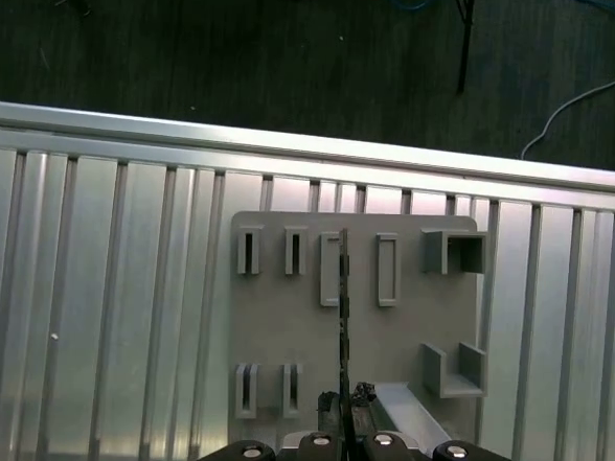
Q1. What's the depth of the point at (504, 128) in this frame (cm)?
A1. 122.0

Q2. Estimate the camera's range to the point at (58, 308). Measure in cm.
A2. 33.3

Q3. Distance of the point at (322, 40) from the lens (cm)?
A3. 118.5

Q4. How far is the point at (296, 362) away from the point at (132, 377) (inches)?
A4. 5.3

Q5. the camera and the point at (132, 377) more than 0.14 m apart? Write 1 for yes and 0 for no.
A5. 1

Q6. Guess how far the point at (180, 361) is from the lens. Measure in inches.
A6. 13.3

